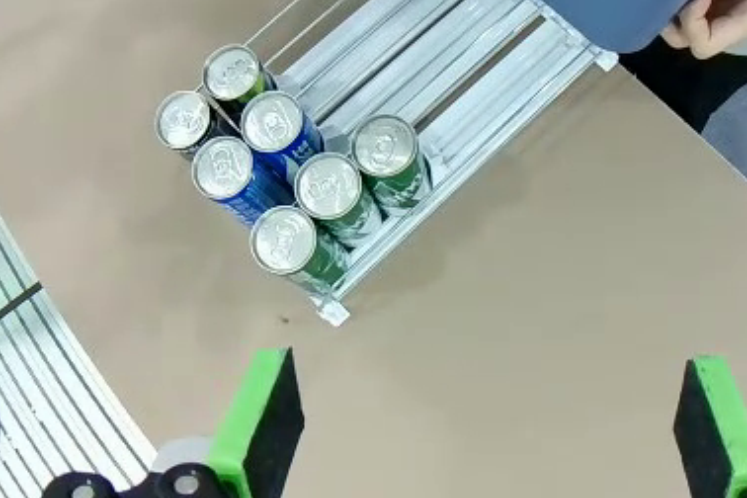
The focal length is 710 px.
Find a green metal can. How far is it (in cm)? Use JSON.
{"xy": [331, 192], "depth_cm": 52.6}
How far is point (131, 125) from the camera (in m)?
0.700
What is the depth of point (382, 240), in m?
0.651
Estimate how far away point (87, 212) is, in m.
0.674
